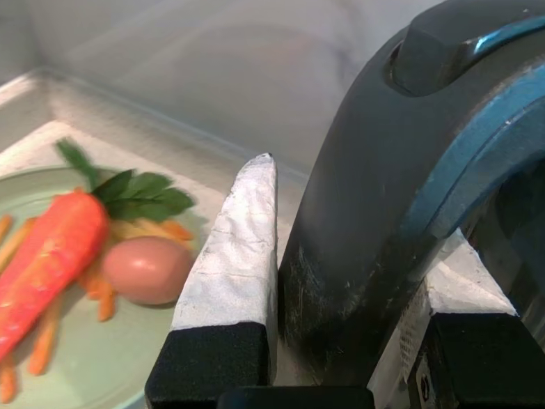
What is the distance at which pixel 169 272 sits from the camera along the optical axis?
29.9 centimetres

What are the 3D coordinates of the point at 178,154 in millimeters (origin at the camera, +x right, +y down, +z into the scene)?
(-78, -42, 380)

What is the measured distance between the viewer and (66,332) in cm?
29.4

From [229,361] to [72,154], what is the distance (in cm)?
31.2

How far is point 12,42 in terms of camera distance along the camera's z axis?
1.276 feet

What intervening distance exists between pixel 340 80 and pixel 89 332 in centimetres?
23.0

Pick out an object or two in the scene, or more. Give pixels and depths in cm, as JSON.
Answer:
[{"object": "toy carrot", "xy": [17, 286], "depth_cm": 27.1}, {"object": "egg", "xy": [149, 269], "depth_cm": 29.6}, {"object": "pale green plate", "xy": [122, 370], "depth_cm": 28.0}]

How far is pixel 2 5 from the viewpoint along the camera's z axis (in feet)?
1.193

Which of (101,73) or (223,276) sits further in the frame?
(101,73)

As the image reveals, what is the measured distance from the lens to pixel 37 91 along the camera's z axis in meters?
0.419

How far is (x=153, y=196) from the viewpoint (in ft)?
1.113

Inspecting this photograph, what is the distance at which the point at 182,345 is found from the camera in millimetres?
79

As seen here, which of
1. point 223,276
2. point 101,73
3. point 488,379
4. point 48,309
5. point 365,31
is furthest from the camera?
point 101,73

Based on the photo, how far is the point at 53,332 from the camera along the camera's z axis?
0.945 feet

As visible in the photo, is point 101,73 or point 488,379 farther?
point 101,73

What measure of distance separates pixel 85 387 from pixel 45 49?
0.969 feet

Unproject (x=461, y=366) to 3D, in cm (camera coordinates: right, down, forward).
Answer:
(3.1, 2.7, 7.3)

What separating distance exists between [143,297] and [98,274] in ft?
0.128
